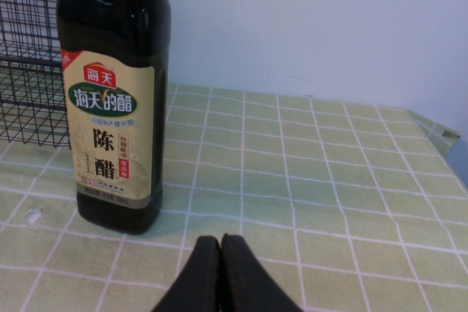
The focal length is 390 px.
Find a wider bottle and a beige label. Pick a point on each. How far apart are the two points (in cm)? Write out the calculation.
Wider bottle: at (113, 30), depth ≈ 23.3 cm
Beige label: at (109, 87), depth ≈ 25.7 cm
Gap in the image plane ≈ 3.0 cm
Depth gap = 25.7 - 23.3 = 2.4 cm
Total distance = sqrt(gap in the image plane^2 + depth gap^2) = sqrt(3.0^2 + 2.4^2) = 3.8 cm
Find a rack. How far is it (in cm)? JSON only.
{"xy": [1, 36], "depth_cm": 56.7}
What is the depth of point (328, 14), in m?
0.52
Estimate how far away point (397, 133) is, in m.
0.53
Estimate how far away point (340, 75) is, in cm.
57.2
